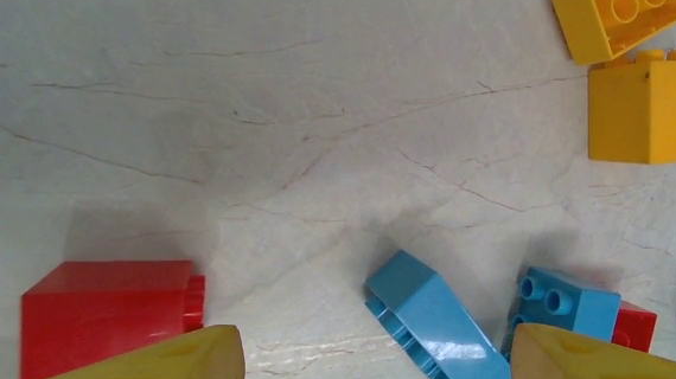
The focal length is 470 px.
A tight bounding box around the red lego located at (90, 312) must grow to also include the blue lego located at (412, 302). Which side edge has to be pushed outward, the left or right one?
Right.

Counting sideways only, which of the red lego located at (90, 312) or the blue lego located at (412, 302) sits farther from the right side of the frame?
The red lego.

